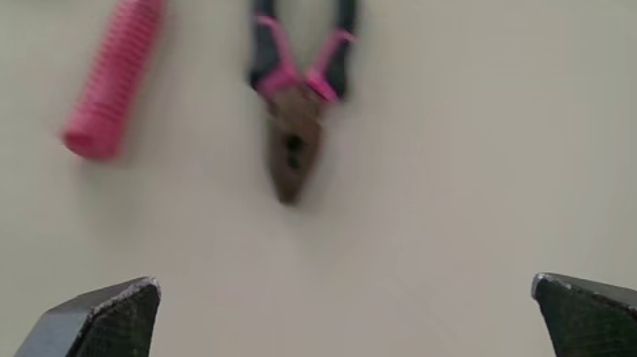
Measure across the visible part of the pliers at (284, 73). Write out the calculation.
Physical size ≈ 4.6 cm
Edge pixels: (249, 71), (347, 77)
Size in the image = sqrt((347 - 249)^2 + (77 - 71)^2) = 98 px
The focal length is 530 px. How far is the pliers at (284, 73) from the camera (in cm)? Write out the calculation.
Depth = focal length * physical size / size in the image = 530 * 4.6 / 98 = 24.9 cm
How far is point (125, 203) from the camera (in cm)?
22.4
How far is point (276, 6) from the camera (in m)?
0.26
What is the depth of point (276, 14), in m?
0.26
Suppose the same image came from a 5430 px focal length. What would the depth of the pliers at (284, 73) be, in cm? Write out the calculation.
Depth = focal length * physical size / size in the image = 5430 * 4.6 / 98 = 254.9 cm
